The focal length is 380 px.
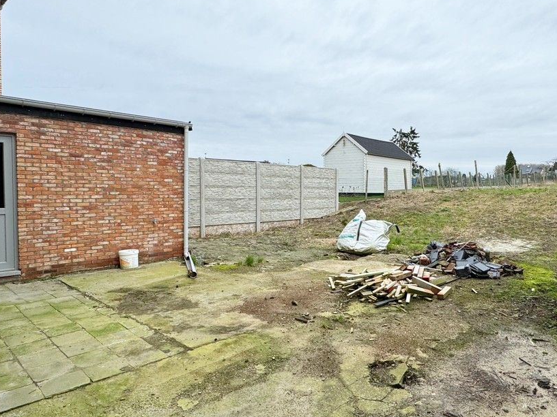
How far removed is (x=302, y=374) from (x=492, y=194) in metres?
15.9

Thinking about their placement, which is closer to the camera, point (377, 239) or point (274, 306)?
point (274, 306)

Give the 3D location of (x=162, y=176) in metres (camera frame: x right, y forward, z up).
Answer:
(-2.29, 8.27, 0.66)

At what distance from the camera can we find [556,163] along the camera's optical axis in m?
30.1

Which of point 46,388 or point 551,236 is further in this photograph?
point 551,236

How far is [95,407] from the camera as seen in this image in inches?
122

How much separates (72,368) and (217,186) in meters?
8.98

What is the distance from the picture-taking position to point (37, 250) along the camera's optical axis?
699 cm

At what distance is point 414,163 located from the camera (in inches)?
1678

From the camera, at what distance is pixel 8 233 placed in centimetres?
681

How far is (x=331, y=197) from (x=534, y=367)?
43.5 ft

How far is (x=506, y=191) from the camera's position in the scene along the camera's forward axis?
17171 mm

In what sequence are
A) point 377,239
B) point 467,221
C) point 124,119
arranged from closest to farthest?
point 124,119 → point 377,239 → point 467,221

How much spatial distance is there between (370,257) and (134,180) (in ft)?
17.6

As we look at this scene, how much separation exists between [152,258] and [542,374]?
23.1 ft

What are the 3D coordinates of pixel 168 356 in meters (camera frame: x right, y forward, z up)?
(-1.02, 3.91, -1.43)

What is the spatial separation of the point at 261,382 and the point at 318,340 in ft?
3.36

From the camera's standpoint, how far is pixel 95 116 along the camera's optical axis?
741cm

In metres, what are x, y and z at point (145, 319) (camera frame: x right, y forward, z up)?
(-1.58, 5.00, -1.37)

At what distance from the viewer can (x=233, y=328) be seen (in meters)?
4.59

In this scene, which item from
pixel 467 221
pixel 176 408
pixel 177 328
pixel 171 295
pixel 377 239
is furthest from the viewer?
pixel 467 221

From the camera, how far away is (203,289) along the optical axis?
638 cm

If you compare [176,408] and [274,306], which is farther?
[274,306]
